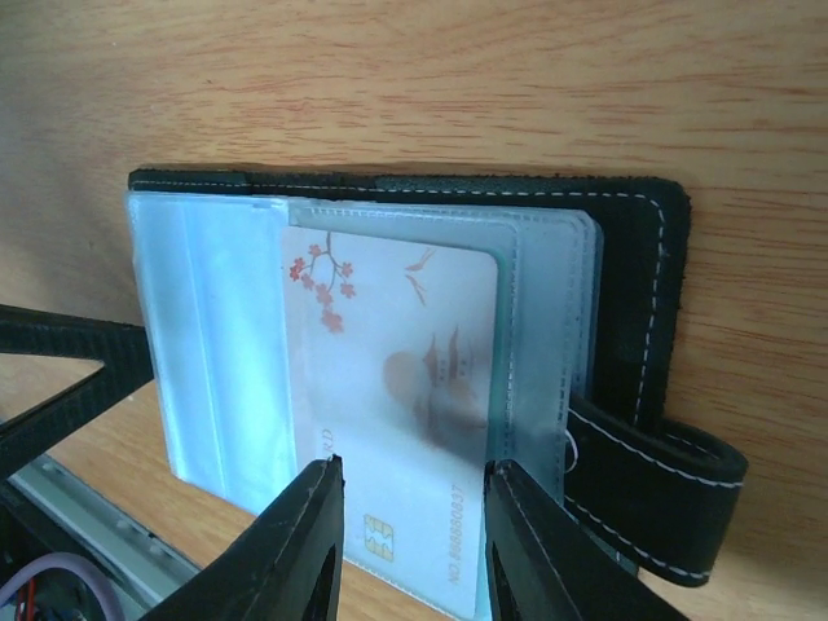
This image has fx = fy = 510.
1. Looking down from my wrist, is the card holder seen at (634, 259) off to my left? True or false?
false
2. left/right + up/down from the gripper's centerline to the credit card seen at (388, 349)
0.5cm to the left, then 1.6cm up
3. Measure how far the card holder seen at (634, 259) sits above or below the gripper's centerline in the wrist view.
4.3cm up
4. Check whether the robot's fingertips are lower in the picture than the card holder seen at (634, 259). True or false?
true
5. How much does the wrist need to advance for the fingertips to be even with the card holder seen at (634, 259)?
0.7cm
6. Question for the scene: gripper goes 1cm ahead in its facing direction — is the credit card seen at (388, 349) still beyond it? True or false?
true
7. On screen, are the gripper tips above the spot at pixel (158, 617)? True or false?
true
